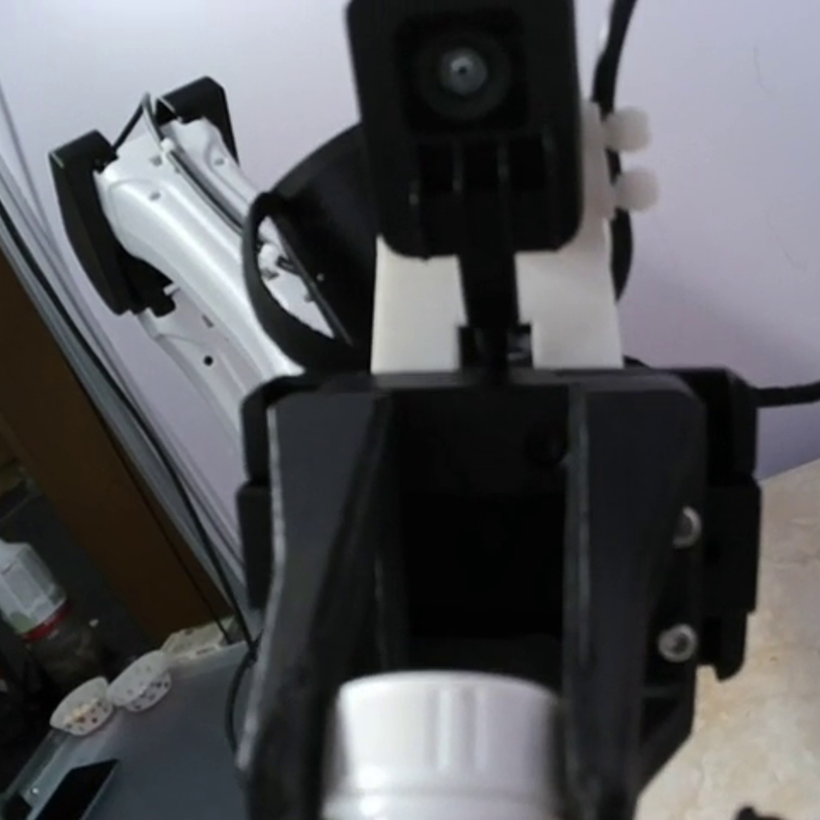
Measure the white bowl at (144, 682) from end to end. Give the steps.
Physical size ≈ 6.8 cm
Endpoints: (121, 706), (169, 659)
Apparent size = √((169 − 121)² + (706 − 659)²) = 67 px
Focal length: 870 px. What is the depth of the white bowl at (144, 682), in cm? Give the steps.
Distance = focal length × physical size ÷ apparent size = 870 × 6.8 ÷ 67 = 88.3 cm
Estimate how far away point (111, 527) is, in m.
1.560
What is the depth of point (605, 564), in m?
0.110
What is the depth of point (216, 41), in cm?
64.9
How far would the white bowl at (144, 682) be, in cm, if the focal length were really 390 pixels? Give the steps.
Distance = focal length × physical size ÷ apparent size = 390 × 6.8 ÷ 67 = 39.6 cm
